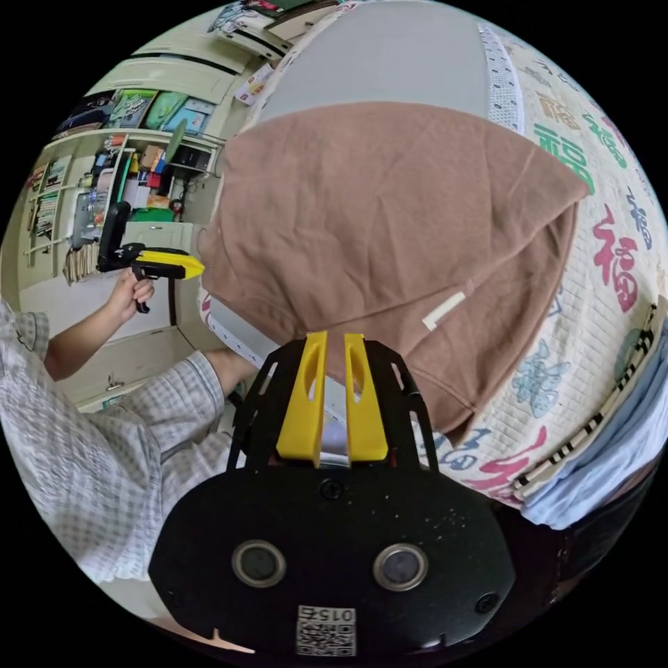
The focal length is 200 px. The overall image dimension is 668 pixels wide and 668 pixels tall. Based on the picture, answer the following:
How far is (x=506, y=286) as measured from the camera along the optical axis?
0.569ft

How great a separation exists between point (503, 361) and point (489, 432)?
0.398ft

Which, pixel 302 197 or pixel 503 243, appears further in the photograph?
pixel 302 197

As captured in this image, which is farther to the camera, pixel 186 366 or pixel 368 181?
pixel 186 366

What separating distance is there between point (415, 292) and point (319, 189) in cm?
21.0

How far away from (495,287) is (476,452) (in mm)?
255

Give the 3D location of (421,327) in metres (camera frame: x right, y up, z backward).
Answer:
(0.105, 0.017, -0.236)

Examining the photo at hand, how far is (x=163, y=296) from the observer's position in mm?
2049

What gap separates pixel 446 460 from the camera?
0.271 m

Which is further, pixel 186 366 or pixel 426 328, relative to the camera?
pixel 186 366

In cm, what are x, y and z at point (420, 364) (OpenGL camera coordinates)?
(11.0, -3.0, -24.7)

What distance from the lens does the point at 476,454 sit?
24.4 centimetres

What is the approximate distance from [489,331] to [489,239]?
108 mm

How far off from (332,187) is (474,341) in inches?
11.16

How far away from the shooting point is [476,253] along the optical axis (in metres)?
0.180

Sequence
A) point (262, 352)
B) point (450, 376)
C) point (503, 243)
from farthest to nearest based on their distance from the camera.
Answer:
1. point (262, 352)
2. point (450, 376)
3. point (503, 243)

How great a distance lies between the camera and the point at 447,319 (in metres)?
0.218

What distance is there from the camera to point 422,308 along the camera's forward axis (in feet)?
0.753

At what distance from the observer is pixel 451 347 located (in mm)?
223

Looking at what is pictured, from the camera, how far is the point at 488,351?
201 mm

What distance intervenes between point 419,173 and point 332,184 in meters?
0.125

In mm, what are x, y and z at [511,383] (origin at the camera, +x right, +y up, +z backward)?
(234, -57, -201)

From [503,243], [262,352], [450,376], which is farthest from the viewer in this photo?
[262,352]
